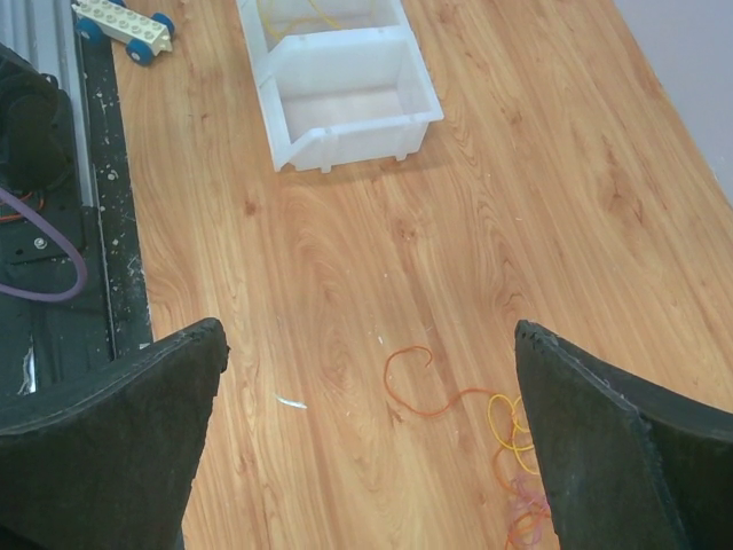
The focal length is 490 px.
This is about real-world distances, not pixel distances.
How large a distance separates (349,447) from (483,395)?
142mm

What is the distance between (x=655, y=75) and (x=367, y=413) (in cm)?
62.1

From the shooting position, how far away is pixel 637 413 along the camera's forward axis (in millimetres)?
75

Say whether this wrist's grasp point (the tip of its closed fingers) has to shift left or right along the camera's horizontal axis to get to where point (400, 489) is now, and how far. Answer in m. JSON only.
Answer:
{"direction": "right", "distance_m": 0.030}

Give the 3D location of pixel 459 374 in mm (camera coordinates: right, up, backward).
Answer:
(95, -100, -494)

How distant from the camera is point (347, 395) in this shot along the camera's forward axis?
18.74 inches

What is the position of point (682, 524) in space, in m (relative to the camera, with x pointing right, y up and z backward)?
(0.042, -0.033, -0.063)

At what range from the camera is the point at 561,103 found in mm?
637

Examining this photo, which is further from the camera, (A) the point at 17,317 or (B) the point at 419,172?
(B) the point at 419,172

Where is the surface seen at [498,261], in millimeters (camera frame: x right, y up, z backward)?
(149, 15, -544)

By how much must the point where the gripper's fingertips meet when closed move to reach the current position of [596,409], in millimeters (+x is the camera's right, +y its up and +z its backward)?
(41, -8, 61)

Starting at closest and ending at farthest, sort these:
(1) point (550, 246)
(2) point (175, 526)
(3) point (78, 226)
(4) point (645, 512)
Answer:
1. (4) point (645, 512)
2. (2) point (175, 526)
3. (3) point (78, 226)
4. (1) point (550, 246)

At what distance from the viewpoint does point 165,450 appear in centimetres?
11.0

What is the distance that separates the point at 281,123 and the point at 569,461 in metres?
0.486

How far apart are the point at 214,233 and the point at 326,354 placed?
0.175m

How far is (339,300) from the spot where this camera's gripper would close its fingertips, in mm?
361

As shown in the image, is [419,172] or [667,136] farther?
[667,136]

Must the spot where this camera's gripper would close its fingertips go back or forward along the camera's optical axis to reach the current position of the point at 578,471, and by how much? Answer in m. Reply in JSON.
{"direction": "back", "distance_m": 0.052}

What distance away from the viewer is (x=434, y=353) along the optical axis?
19.67 inches

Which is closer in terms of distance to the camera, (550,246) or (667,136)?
(550,246)

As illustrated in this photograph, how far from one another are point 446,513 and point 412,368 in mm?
136

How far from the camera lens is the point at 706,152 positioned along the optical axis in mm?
625

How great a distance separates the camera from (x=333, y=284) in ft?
1.687

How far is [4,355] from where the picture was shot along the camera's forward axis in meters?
0.451

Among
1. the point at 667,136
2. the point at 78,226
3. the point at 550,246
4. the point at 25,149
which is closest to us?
the point at 25,149

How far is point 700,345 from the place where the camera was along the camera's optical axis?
53.3 centimetres

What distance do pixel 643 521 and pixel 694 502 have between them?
0.015 m
